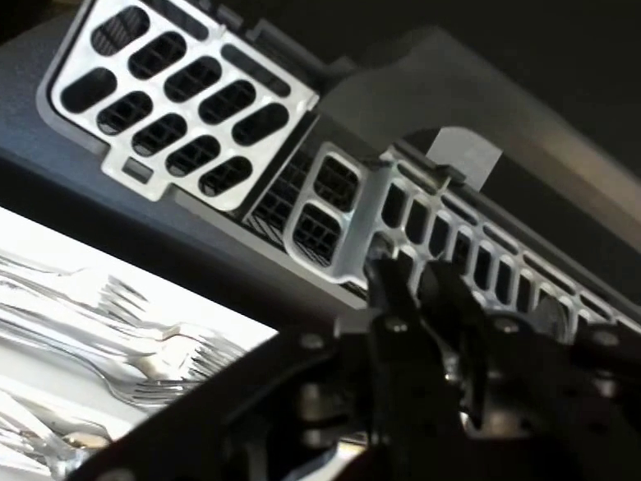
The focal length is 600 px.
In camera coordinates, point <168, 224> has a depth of 39.4 cm.
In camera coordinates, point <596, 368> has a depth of 11.7 cm.
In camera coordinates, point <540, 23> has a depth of 40.4 cm.
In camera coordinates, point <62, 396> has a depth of 37.0 cm.
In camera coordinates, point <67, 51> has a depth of 23.2 cm.
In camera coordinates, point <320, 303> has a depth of 42.4 cm.
